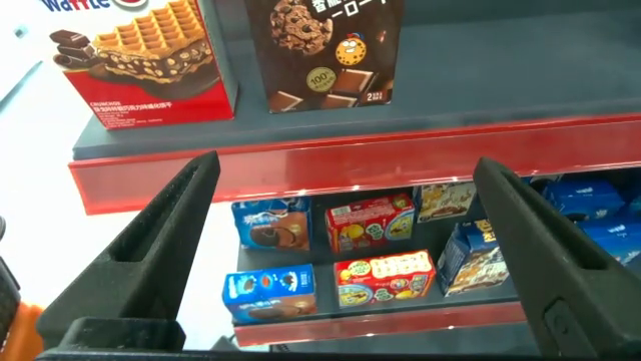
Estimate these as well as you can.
Q: The brown box near column 326, row 40 to the red-and-white pack near column 134, row 55, how far? (Unit: inches) Write numbers in words.
A: Five inches
Q: Depth estimate for the red-and-white pack near column 134, row 55, please. (Unit: inches) Write numbers in words.
A: Eight inches
Q: Along its longest axis, how long is the cookie box near column 391, row 277? (Unit: inches) Write numbers in words.
A: Six inches
Q: What is the depth value of the cookie box near column 391, row 277? (Unit: inches) Write numbers in words.
A: Nineteen inches
